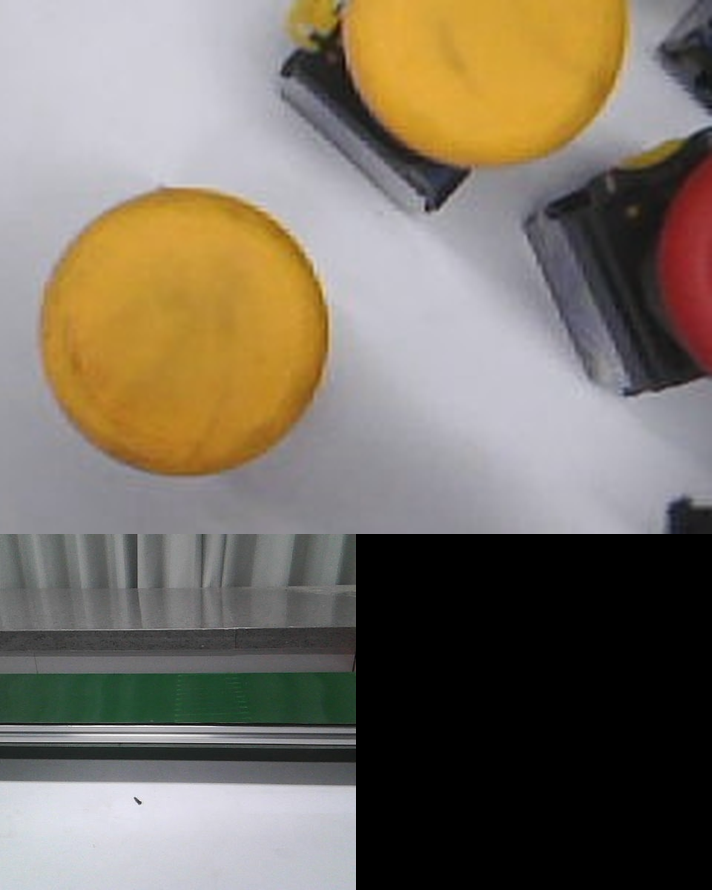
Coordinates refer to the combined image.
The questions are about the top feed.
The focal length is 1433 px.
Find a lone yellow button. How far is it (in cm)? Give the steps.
Location: (182, 333)
Edge pixels: (42, 331), (329, 331)
Apparent size = 329 - 42 = 287 px
Real size ≈ 3.9 cm
Distance = focal length × real size / apparent size = 1433 × 3.9 / 287 = 19.5 cm
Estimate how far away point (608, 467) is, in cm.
27.2
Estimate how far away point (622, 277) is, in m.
0.235
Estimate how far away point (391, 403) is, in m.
0.269
